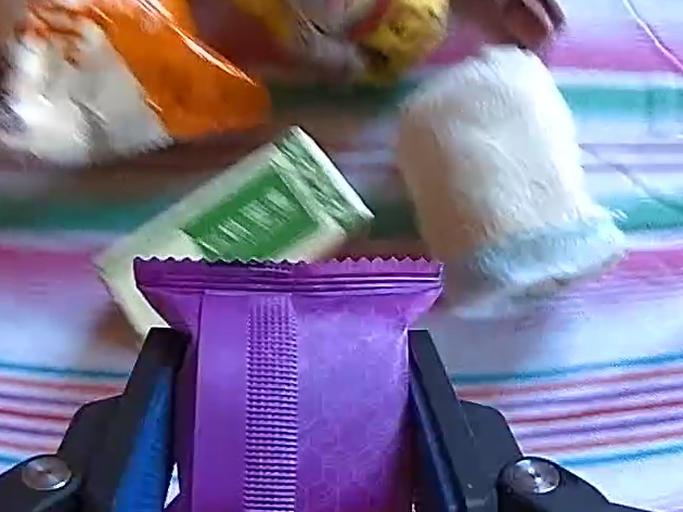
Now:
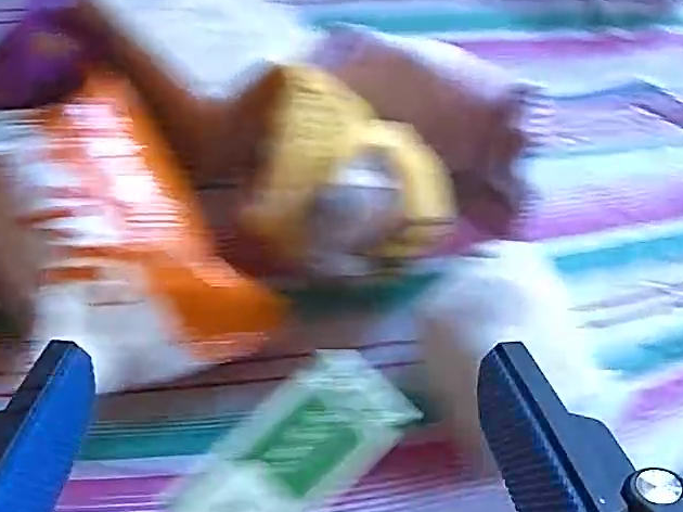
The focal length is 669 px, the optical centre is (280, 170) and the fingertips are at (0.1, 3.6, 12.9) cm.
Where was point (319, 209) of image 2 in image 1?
out of view
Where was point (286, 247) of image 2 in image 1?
[276, 29]
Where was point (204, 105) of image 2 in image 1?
out of view
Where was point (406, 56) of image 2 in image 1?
out of view
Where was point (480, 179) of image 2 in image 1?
out of view
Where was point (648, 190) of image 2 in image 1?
out of view
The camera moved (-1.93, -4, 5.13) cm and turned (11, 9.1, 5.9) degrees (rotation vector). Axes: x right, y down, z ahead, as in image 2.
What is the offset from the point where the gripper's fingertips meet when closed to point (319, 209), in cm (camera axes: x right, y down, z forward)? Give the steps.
Match in image 1: out of view, so can't triangulate
Estimated depth ≈ 20.4 cm
Right of the camera = (x − centre x) × depth ÷ focal length = (319 − 280) × 20.4 ÷ 669 = 1.2 cm
Down from the camera = (y − centre y) × depth ÷ focal length = (209 − 170) × 20.4 ÷ 669 = 1.2 cm
Offset = (right, down, depth) − fingertips = (1.2, 1.2, 20.4) − (0.1, 3.6, 12.9) = (1.1, -2.4, 7.5) cm
Between the fingers? no
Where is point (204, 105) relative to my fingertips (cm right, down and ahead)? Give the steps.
Match in image 1: out of view, so can't triangulate
Estimated depth ≈ 22.7 cm
Right of the camera = (x − centre x) × depth ÷ focal length = (204 − 280) × 22.7 ÷ 669 = -2.6 cm
Down from the camera = (y − centre y) × depth ÷ focal length = (105 − 170) × 22.7 ÷ 669 = -2.2 cm
Offset = (right, down, depth) − fingertips = (-2.6, -2.2, 22.7) − (0.1, 3.6, 12.9) = (-2.7, -5.8, 9.8) cm
Between the fingers? no
